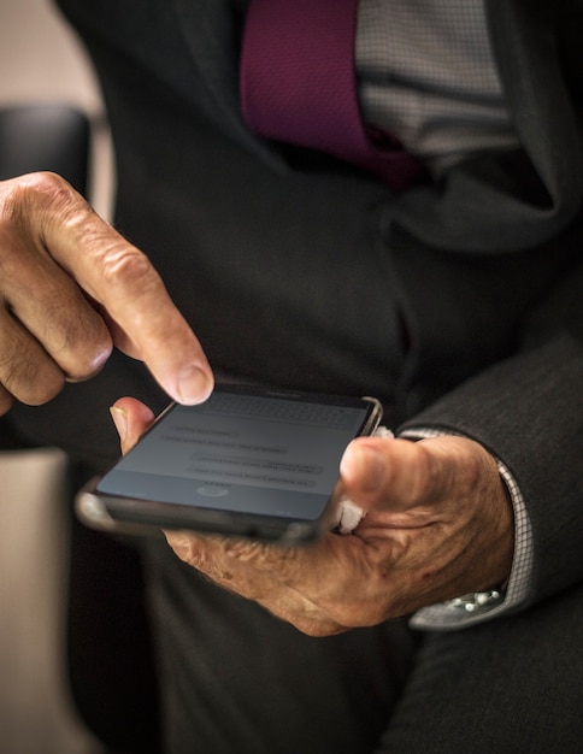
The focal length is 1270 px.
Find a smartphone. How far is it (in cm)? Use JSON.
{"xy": [234, 465], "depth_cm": 44.7}
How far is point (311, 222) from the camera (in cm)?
58.9
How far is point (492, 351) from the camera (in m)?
0.612
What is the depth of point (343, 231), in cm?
58.7
